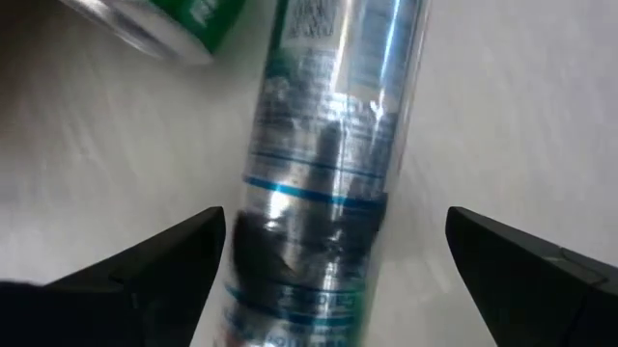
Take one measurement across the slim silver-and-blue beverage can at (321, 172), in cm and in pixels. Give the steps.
Actual size ≈ 4.6 cm
Endpoints: (247, 159), (389, 185)
Size in pixels = √((389 - 247)² + (185 - 159)²) = 144 px
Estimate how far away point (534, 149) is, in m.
0.146
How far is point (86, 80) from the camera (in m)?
0.136
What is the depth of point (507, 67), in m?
0.145
